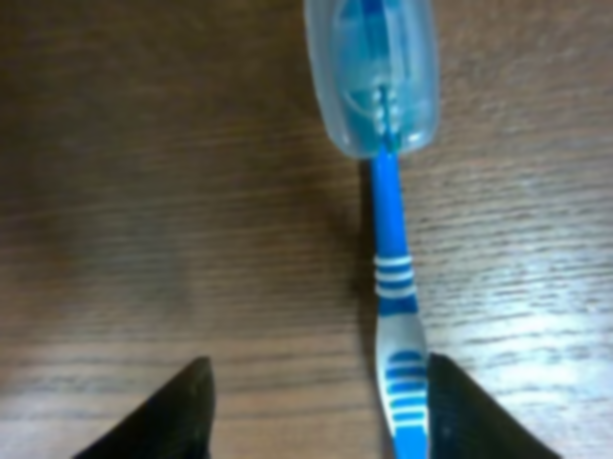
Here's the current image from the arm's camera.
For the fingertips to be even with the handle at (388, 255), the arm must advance 0.017 meters.
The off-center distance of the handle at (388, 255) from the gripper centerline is 0.019 meters right.
